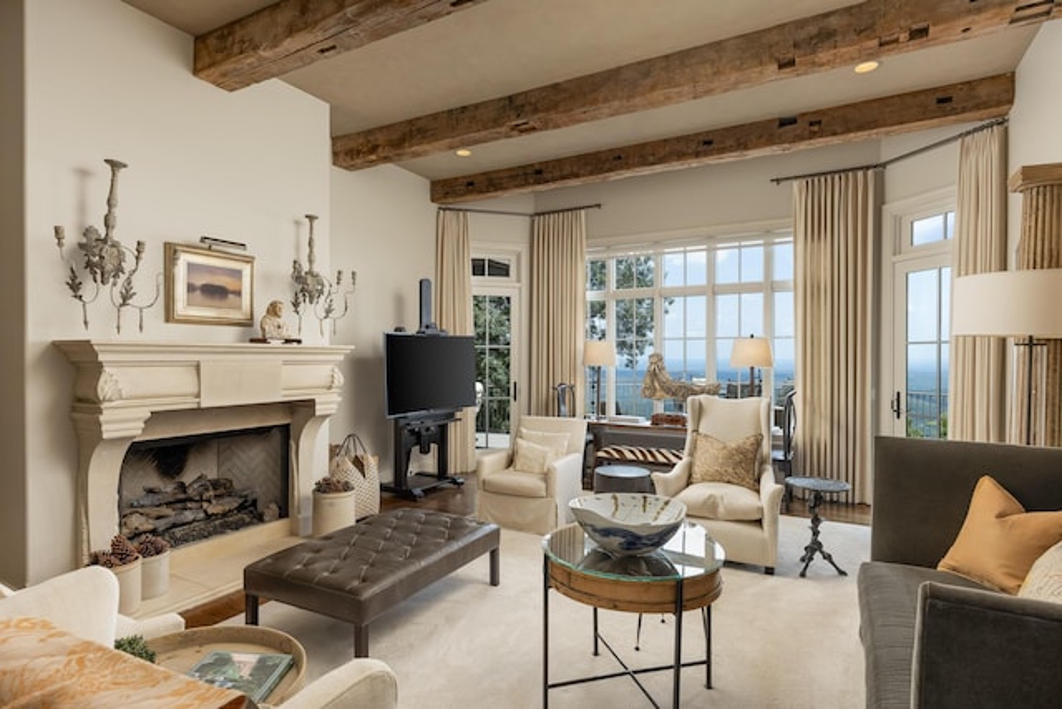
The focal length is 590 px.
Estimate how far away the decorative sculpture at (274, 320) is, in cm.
381.1
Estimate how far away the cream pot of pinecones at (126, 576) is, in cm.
281.9
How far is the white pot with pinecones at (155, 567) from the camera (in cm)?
303.5
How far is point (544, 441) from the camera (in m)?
4.607
